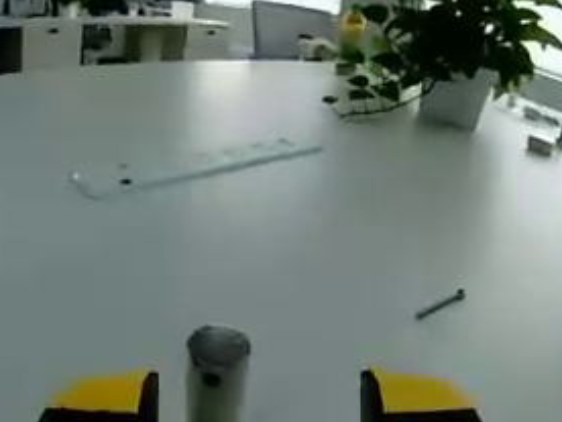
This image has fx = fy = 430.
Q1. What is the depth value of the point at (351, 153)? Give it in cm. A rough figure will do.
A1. 53

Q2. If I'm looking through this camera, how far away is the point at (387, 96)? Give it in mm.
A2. 648

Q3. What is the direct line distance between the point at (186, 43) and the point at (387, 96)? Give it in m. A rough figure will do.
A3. 2.67

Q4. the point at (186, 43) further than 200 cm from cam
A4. yep

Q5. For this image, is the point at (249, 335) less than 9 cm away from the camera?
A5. nope

